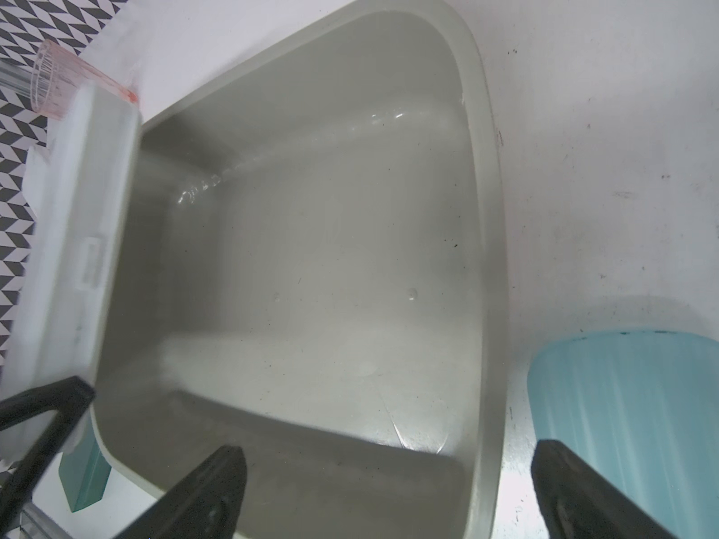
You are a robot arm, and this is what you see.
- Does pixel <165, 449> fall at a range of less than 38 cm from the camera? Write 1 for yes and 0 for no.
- 1
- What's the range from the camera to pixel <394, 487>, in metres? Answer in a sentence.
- Seen from the camera, pixel <394, 487> lies at a depth of 0.176 m.
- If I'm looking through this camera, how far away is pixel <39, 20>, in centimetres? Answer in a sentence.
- Pixel <39, 20> sits 47.2 cm from the camera.
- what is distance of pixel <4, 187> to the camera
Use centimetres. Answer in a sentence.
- Pixel <4, 187> appears at a camera distance of 55.4 cm.
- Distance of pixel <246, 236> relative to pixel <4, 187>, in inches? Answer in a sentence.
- A string stretched from pixel <4, 187> to pixel <246, 236> would measure 25.6 in.
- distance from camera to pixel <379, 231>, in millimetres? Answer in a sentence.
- Pixel <379, 231> appears at a camera distance of 195 mm.
